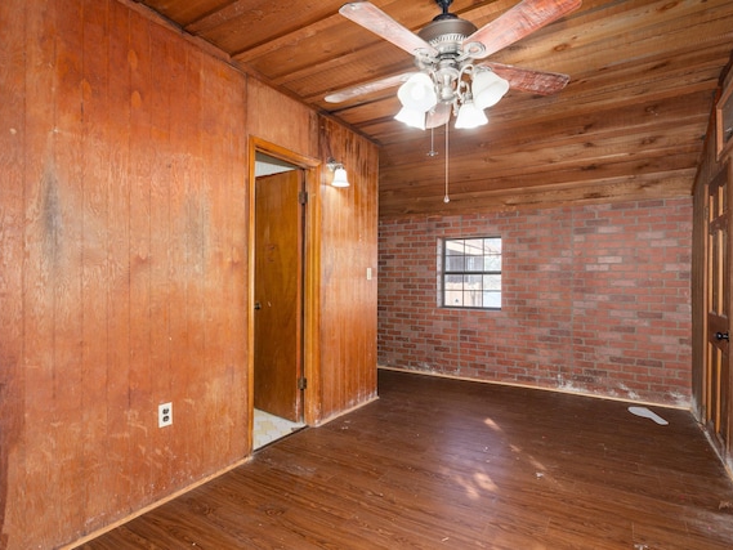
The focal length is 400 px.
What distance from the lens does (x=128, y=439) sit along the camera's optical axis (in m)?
2.08

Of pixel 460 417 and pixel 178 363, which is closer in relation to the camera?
pixel 178 363

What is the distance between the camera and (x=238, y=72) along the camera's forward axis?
2.62 metres

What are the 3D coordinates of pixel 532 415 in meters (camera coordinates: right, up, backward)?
(1.51, -1.27, -3.59)

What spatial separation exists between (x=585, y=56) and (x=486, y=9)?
81cm

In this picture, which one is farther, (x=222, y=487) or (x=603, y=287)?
(x=603, y=287)

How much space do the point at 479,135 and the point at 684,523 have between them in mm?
3090

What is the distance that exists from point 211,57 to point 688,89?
124 inches

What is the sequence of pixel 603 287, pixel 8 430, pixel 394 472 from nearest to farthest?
pixel 8 430, pixel 394 472, pixel 603 287

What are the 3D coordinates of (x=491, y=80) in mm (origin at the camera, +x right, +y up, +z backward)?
(520, 807, -1653)

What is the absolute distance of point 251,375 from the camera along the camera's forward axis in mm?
2730

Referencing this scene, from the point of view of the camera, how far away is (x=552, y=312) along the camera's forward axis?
14.6ft

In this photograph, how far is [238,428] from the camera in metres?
2.66

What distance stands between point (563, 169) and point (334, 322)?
2662 millimetres

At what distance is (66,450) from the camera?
1847 mm

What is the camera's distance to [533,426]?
3305 millimetres

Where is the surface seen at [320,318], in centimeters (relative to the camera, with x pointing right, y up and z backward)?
(-39, -37, -339)

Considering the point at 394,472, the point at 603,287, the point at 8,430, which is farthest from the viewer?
the point at 603,287

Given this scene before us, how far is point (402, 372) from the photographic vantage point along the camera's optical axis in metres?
5.29

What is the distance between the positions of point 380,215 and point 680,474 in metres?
4.16

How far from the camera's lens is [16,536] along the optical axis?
1.70 metres

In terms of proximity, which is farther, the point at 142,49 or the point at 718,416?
the point at 718,416

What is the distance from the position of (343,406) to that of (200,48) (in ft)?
9.60
